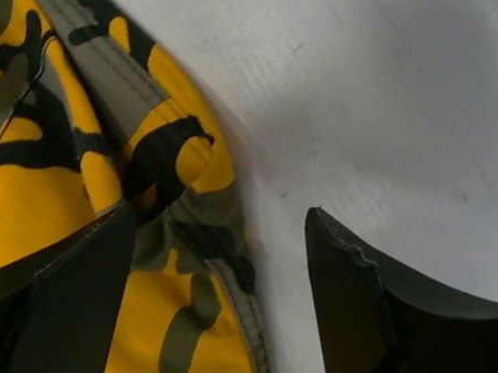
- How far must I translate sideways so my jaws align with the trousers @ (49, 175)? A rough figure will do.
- 0.08 metres left.
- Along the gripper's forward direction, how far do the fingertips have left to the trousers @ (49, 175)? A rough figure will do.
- Around 0.04 metres.
